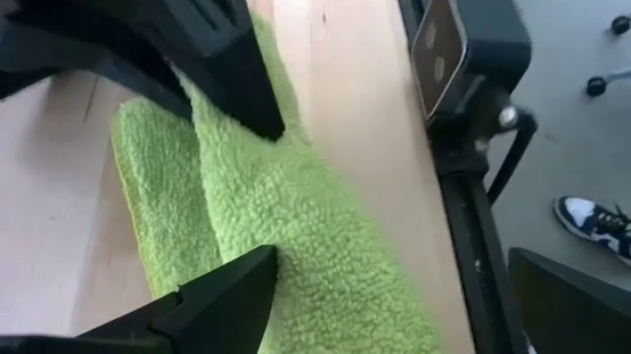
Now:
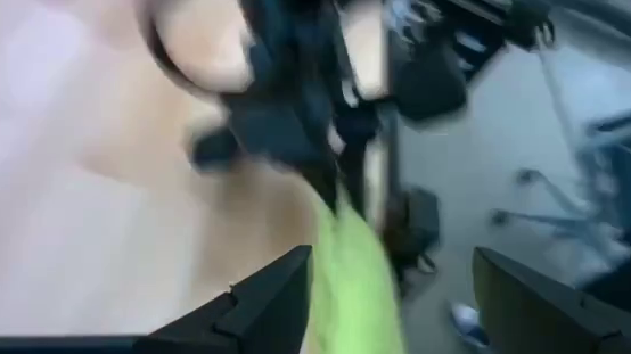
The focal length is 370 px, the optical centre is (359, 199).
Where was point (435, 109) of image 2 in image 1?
moved
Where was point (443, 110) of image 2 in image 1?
moved
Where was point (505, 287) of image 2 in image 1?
on the gripper
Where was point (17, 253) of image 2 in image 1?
out of view
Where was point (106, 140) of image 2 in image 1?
out of view
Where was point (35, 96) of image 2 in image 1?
out of view
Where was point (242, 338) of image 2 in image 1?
on the gripper
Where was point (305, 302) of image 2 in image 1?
on the gripper
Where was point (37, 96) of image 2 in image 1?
out of view
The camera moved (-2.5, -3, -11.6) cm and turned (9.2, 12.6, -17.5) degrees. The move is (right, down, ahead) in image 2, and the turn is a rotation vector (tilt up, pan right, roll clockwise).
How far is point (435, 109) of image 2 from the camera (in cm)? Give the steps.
Same point in image 1: it moved, so can't triangulate
Depth by eye ≈ 24.4 cm
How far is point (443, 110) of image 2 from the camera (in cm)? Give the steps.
Same point in image 1: it moved, so can't triangulate
Depth by eye ≈ 24.4 cm
